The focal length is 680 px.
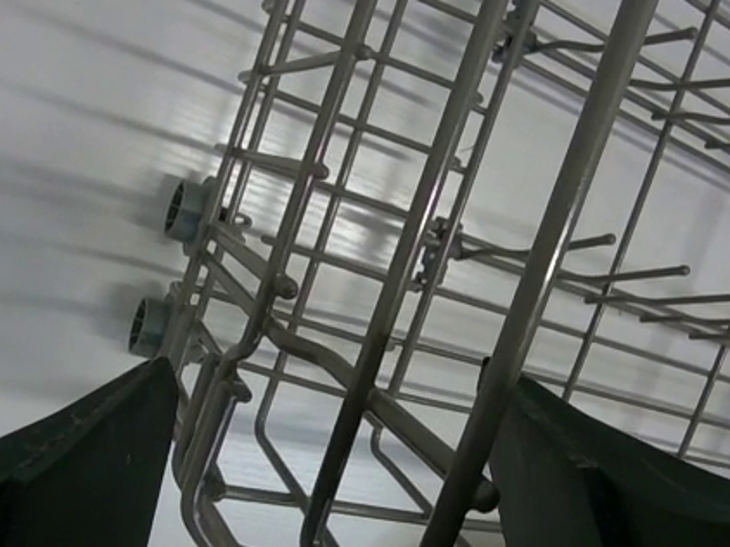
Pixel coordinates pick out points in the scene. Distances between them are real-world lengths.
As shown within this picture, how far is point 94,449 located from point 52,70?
0.223 metres

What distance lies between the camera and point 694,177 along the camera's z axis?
1.382ft

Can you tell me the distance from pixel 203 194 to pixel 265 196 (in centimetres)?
3.6

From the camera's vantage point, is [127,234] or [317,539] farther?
[127,234]

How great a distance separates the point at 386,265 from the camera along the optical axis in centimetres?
34.3

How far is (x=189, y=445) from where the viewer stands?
0.173 m

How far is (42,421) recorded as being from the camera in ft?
0.340

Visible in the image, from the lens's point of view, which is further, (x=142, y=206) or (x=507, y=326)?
(x=142, y=206)

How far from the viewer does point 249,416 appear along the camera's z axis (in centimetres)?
33.3

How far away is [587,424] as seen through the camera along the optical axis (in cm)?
10.2

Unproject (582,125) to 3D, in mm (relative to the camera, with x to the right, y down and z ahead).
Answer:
(31, -21, 97)

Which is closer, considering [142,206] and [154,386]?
[154,386]

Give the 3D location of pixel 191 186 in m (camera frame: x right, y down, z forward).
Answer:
(-0.072, -0.036, 0.282)

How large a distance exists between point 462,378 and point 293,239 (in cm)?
23.8

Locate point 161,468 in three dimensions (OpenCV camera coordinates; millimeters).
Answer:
(-40, 38, 131)

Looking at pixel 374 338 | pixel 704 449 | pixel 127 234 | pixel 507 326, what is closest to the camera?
pixel 507 326

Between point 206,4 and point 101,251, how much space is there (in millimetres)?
116

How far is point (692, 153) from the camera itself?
41.5cm

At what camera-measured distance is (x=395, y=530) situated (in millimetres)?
384

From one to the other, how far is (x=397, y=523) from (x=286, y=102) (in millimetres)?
238

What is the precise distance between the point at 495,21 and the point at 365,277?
225 mm

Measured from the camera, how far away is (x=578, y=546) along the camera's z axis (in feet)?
0.265

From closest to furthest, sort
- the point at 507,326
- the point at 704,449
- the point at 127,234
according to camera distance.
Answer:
the point at 507,326
the point at 127,234
the point at 704,449
